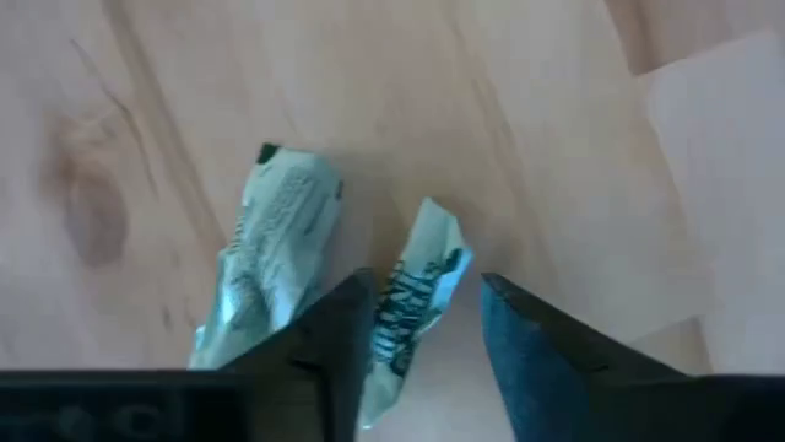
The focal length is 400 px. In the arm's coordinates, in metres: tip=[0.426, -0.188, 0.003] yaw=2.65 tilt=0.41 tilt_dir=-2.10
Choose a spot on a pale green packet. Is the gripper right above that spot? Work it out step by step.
Pale green packet: at (287, 214)
Going straight down, the gripper lands at: (432, 294)
Gap right in the image: about -0.033 m
Gap up in the image: about 0.020 m
Image right, in the arm's axes = (cos(yaw), sin(yaw)) = (cos(2.65), sin(2.65)) = (-0.882, 0.472)
Image up, in the arm's axes = (-sin(yaw), cos(yaw)) = (-0.472, -0.882)
Move = gap right * image right + gap up * image up = -0.033 * (-0.882, 0.472) + 0.020 * (-0.472, -0.882) = (0.020, -0.033) m
Target = tip + move = (0.426, -0.188) + (0.020, -0.033) = (0.446, -0.221) m
Length of the move = sqrt(0.020^2 + (-0.033)^2) = 0.039 m
Lined up (within 0.02 m)? 0.039 >= 0.02, so no
